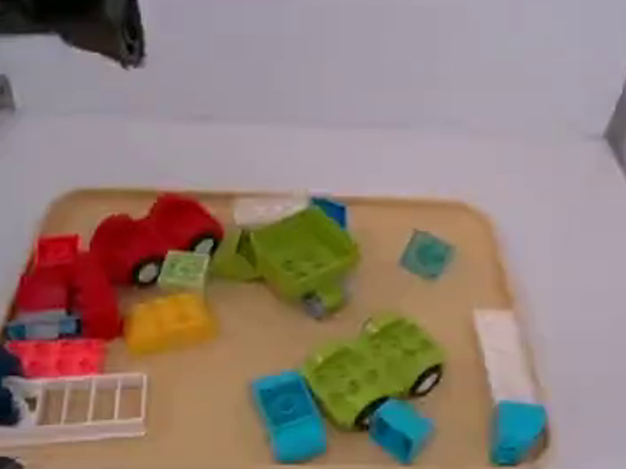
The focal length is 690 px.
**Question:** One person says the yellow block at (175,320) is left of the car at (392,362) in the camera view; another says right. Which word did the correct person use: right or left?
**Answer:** left

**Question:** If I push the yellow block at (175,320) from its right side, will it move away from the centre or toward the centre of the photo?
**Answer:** away from the centre

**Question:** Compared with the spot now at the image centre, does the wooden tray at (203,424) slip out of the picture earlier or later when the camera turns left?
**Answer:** later

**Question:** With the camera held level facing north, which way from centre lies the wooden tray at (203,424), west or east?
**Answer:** west

